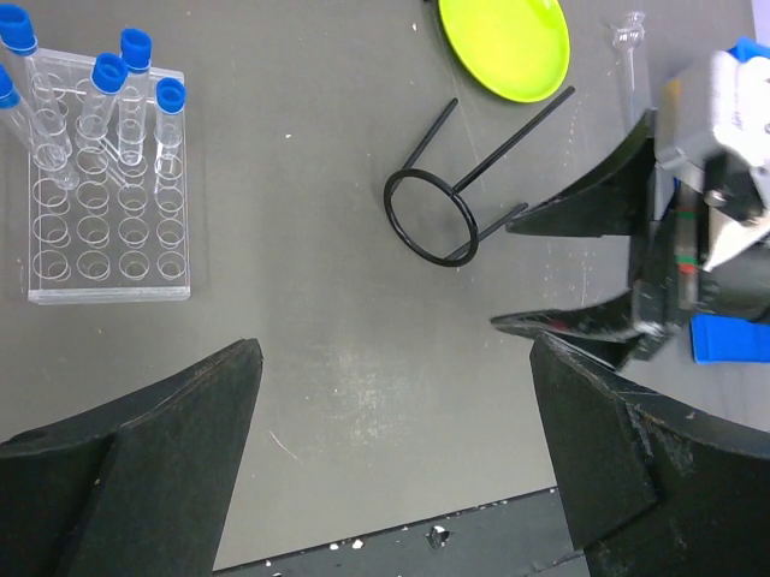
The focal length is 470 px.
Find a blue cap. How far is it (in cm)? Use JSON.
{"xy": [135, 41], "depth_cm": 21.6}
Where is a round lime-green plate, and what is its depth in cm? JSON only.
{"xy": [511, 42], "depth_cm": 44.1}
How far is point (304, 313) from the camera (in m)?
0.328
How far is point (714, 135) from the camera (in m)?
0.153
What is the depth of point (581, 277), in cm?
45.8
